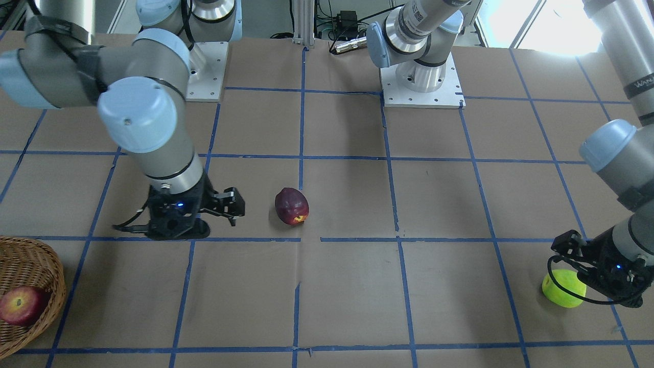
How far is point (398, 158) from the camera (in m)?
0.985
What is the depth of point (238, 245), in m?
0.839
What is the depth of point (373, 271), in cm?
82.5
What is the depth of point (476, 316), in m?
0.783
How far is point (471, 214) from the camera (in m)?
0.905
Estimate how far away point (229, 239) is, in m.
0.843
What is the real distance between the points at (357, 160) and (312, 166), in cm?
12.6
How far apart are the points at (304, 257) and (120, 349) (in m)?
0.412
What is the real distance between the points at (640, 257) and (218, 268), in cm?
76.5
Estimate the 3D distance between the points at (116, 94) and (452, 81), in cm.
99.5
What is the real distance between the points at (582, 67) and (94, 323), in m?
1.586
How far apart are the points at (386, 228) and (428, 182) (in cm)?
18.3
